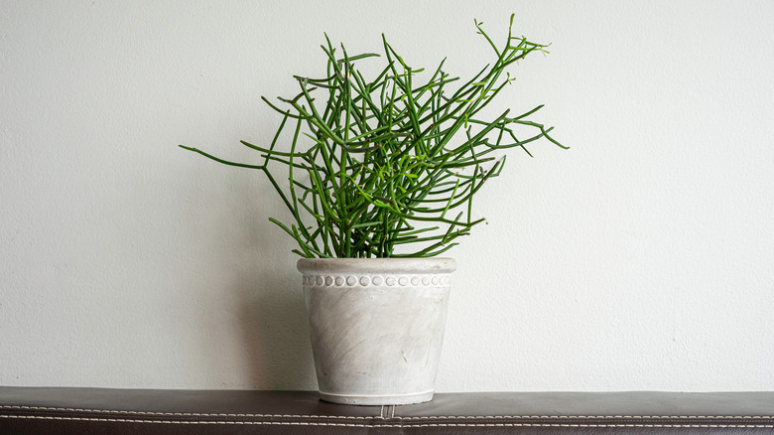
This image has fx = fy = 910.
How far does the plant crown lie from the point of view of this shot in centimetres? Round it. Return JSON.
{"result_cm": 89}

Not the pixel distance, the real one: how far is the pot rim at 377,265 from the flower pot at 377,326 in centimetres? Round it. Return JSON.
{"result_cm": 6}

Which is the more distant of the pot base and point 78,119? Return JSON.
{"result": "point 78,119"}

So how far away from us is the pot rim in this picture in centimetres? Round it. Return JSON.
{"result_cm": 83}

Looking at this photo, what's the depth of point 184,110 in centimetres? Round it. Return JSON.
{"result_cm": 99}

Give me the depth of the flower pot at 377,326. Answer in centimetres. Round it. Return JSON.
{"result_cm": 84}

Estimate the camera's range to point 689,73. Answer in centimetres. Round it. Return JSON.
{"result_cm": 99}

